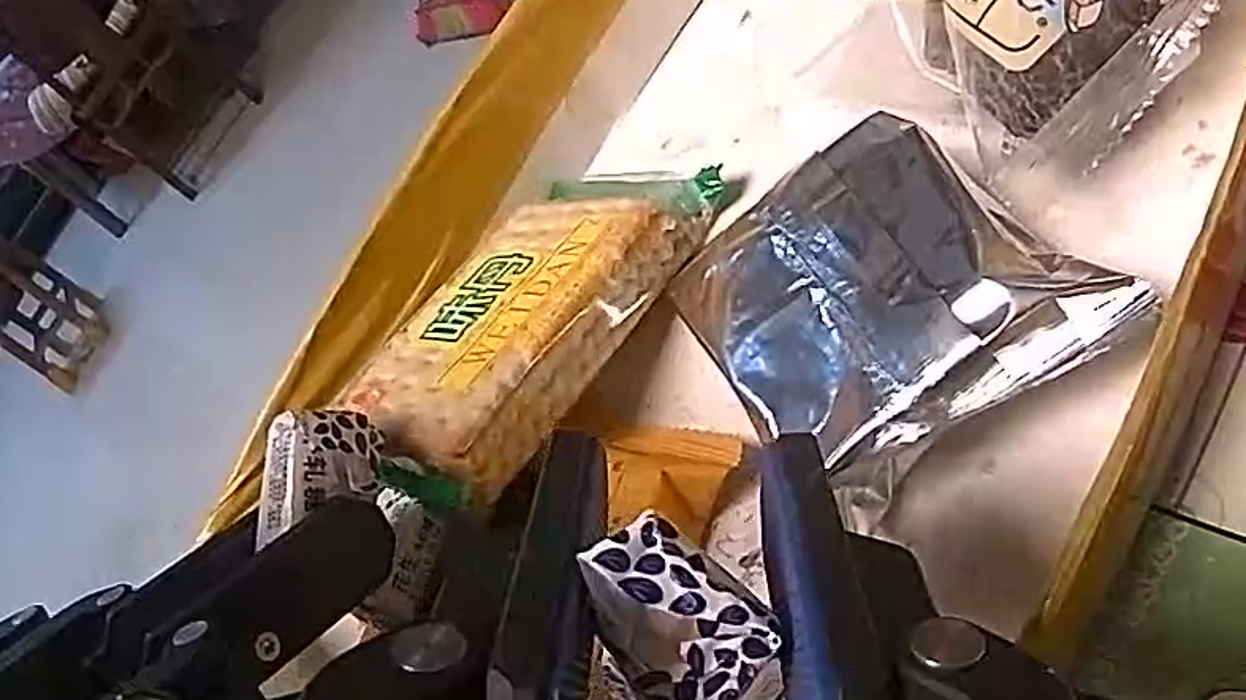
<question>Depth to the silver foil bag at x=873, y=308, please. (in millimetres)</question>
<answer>170 mm</answer>
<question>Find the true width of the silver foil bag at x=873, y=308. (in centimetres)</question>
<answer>6.0 cm</answer>
